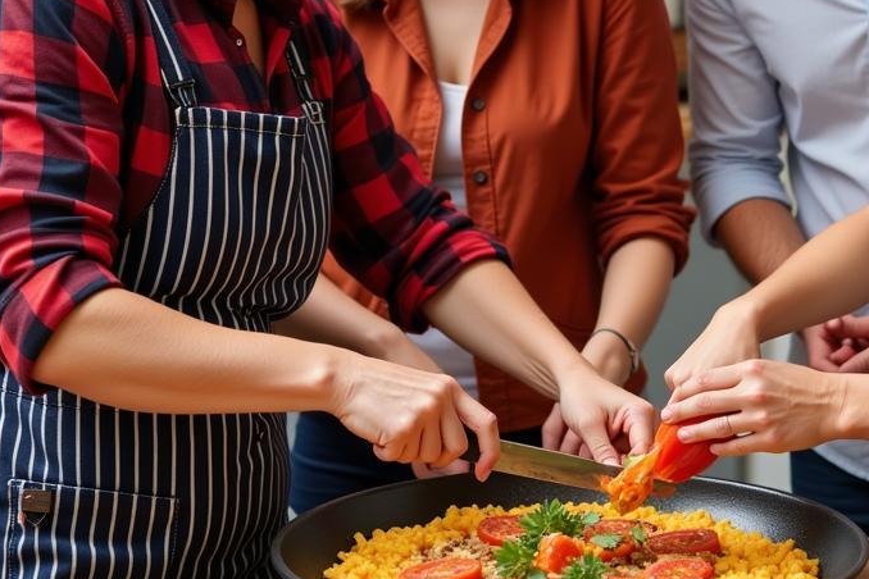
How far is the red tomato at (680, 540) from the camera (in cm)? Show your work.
Endpoints: (647, 542), (720, 542)
Actual size ≈ 7.0 cm
Size in the image = 720 - 647 = 73 px
Focal length ≈ 1800 px
Depth = focal length * actual size / size in the image = 1800 * 7.0 / 73 = 172.6 cm
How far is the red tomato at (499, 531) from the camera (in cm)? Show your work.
Endpoints: (475, 530), (523, 530)
Actual size ≈ 4.6 cm
Size in the image = 523 - 475 = 48 px
Depth = focal length * actual size / size in the image = 1800 * 4.6 / 48 = 172.5 cm
